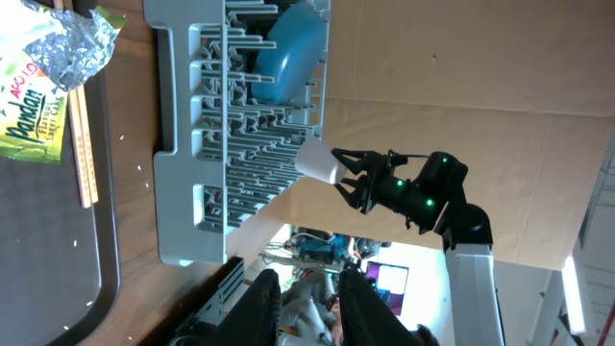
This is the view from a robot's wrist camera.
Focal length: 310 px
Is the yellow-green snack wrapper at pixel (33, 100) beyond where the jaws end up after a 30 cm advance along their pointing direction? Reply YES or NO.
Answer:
NO
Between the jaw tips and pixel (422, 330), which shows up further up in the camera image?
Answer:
The jaw tips
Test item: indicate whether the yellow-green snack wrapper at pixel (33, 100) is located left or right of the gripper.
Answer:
Left
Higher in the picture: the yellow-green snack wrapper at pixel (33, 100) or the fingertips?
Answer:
The yellow-green snack wrapper at pixel (33, 100)
